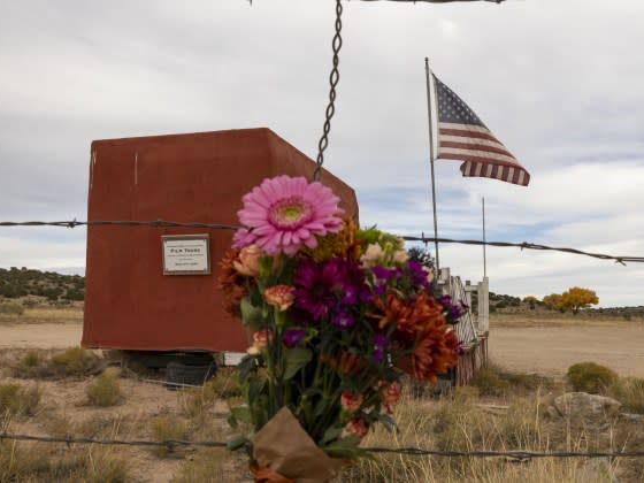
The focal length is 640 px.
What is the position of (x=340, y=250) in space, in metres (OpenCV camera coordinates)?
(0.05, 0.02, 1.55)

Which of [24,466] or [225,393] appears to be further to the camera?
[225,393]

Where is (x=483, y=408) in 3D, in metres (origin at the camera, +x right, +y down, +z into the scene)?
(1.70, 1.76, 6.73)

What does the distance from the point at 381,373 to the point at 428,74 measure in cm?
914

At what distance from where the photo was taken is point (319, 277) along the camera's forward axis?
1.49 meters

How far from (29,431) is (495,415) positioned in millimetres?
4431

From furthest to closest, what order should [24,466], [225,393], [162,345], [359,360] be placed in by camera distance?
[162,345] → [225,393] → [24,466] → [359,360]

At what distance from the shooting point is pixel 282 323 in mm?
1537

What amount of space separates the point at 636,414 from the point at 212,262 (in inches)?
211

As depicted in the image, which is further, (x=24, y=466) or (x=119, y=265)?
(x=119, y=265)

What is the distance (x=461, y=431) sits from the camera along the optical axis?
5083mm

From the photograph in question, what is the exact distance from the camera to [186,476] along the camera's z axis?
414 centimetres

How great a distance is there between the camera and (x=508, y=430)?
17.4 feet

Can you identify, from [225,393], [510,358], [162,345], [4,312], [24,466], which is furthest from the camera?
[4,312]

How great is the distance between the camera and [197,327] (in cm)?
879

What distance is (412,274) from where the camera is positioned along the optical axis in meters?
1.57

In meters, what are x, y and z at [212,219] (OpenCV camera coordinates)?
(-1.48, -0.30, 8.74)

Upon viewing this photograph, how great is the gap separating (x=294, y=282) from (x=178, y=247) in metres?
7.47

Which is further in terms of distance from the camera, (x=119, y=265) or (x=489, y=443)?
(x=119, y=265)

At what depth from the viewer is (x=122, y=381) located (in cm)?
887

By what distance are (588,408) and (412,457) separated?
9.07 ft

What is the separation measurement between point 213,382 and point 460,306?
624cm

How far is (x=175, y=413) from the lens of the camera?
265 inches
